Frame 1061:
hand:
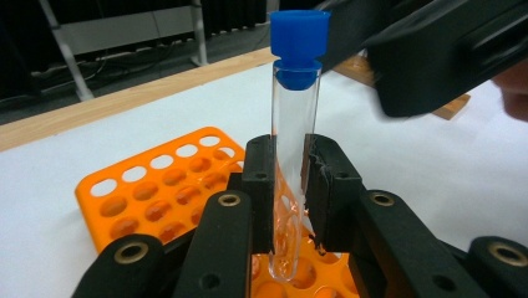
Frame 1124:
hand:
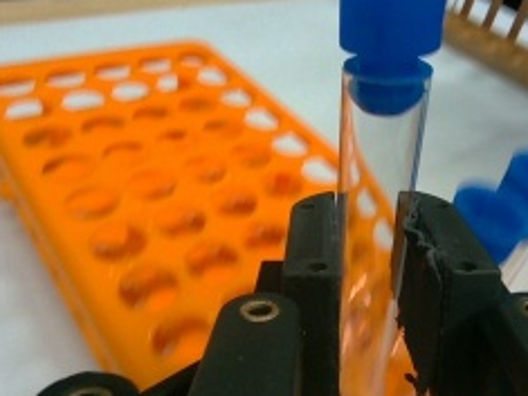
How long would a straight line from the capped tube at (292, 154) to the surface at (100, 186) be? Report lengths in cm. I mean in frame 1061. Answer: 24.7
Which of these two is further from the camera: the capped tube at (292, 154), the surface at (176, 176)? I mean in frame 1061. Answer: surface at (176, 176)
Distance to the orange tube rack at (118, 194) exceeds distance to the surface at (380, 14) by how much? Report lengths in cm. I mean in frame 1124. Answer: 12.3
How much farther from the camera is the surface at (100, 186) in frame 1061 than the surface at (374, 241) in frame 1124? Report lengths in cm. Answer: 17.7
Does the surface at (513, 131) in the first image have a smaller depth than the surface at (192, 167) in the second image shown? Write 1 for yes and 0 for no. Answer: 0
